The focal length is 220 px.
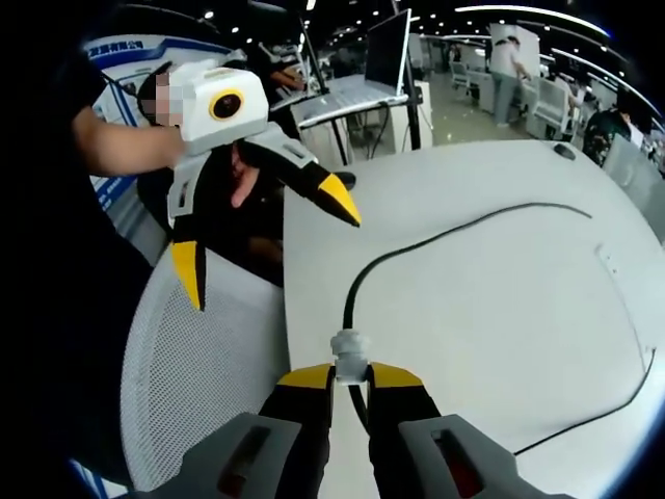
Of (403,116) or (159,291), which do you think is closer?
(159,291)

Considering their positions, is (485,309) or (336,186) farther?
(485,309)

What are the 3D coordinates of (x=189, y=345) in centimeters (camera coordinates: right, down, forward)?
(-17.9, 10.2, 19.6)

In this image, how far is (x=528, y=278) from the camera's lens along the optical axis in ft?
0.769

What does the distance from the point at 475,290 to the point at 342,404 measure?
0.216m

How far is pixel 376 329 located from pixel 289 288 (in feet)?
0.469

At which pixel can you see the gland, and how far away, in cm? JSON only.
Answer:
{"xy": [350, 348], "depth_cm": 11.2}

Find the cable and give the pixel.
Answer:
[380,259]

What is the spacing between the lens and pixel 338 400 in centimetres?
20.7

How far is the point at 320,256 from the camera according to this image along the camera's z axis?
0.345 meters

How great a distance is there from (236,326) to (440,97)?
490.9 cm

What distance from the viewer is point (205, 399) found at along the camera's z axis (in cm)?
17.6

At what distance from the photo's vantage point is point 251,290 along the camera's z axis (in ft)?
1.009

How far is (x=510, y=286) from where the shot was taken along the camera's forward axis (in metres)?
0.237

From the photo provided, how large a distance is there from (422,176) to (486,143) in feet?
1.011

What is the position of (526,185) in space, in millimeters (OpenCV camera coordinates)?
(414, -165, 348)

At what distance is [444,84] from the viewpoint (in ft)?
10.968

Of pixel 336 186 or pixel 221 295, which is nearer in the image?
pixel 336 186

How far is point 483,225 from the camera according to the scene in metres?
0.311
